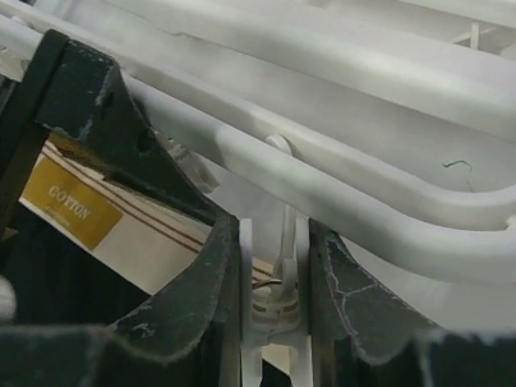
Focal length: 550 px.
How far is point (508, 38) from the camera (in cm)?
21.8
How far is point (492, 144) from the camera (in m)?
0.209
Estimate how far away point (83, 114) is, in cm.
14.5
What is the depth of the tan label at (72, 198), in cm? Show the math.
Physical span ~ 2.3 cm
Opposite edges: (55, 221), (84, 184)
Span in the image = sqrt((84 - 55)**2 + (221 - 184)**2) = 47 px
Depth = focal length * physical span / span in the image = 550 * 2.3 / 47 = 26.9 cm
